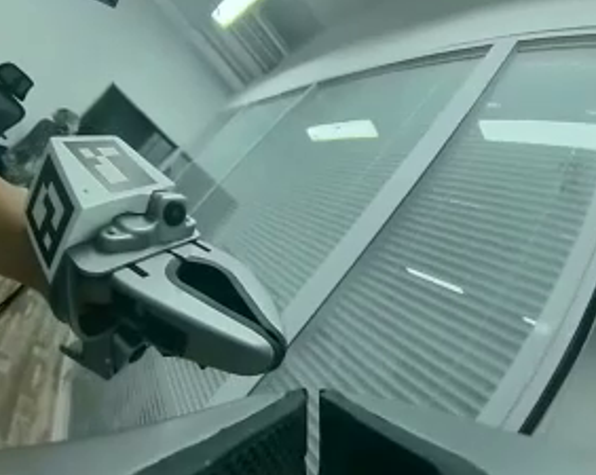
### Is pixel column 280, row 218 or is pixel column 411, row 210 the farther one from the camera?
pixel column 280, row 218

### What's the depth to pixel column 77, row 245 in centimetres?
about 16.9 centimeters

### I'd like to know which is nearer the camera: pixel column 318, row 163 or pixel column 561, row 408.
pixel column 561, row 408

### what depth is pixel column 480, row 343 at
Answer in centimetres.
about 43.9 centimeters

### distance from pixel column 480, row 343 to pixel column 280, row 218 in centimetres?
about 79.0 centimeters

